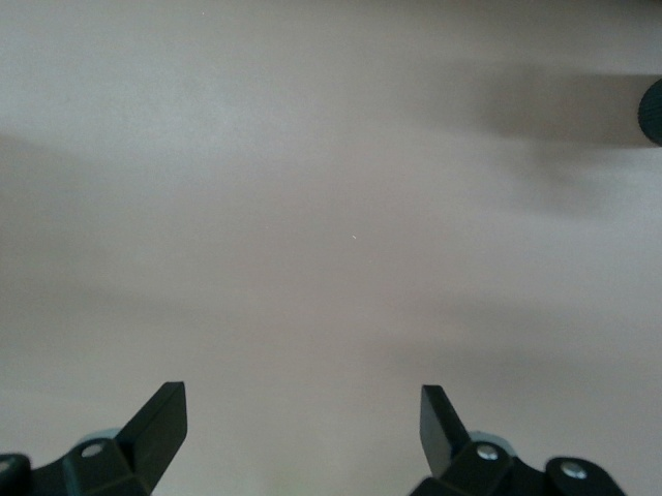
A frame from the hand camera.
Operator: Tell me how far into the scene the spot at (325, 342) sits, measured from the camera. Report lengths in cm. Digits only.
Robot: 61.7
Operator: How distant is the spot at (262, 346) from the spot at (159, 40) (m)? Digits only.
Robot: 0.471
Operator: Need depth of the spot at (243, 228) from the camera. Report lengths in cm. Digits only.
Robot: 59.6
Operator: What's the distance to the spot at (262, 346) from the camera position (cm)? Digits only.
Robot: 62.2
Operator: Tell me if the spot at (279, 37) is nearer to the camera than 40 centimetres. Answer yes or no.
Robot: No
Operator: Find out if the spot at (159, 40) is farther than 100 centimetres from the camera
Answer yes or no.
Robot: No
